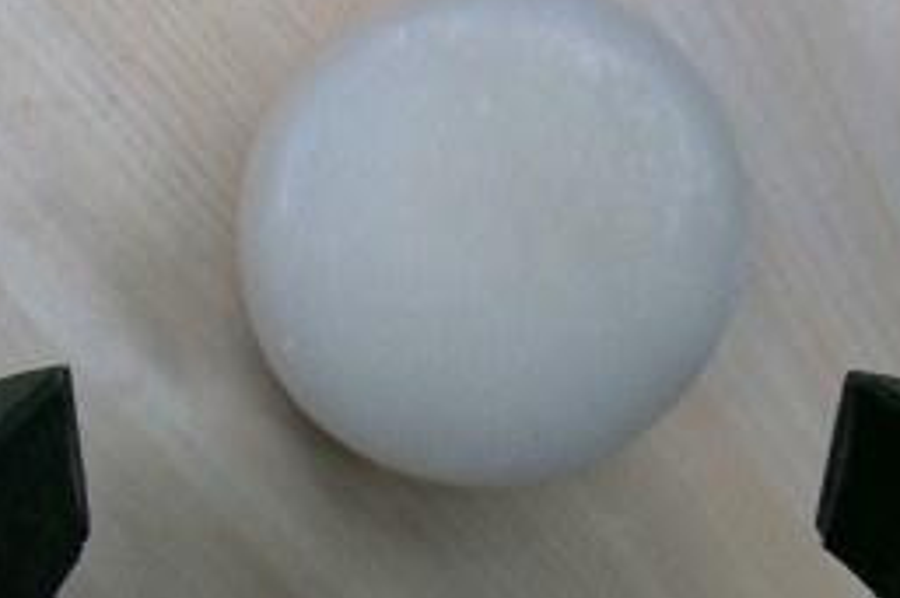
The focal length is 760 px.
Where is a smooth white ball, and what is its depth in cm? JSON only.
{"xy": [495, 208], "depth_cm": 9.2}
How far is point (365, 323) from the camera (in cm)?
9.3
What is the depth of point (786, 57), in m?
0.124
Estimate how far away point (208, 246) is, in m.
0.123
